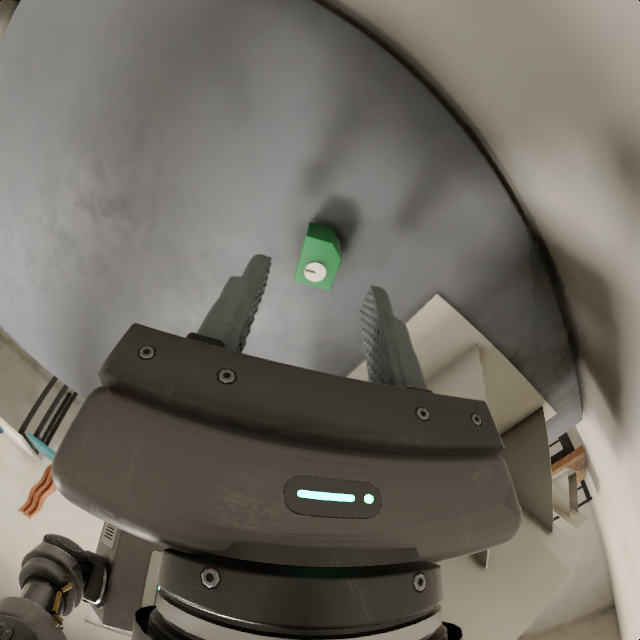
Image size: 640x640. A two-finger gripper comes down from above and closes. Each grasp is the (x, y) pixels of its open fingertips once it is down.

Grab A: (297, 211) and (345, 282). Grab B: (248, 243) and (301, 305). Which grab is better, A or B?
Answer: A

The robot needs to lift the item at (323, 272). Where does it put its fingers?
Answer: [[287, 240], [351, 260]]

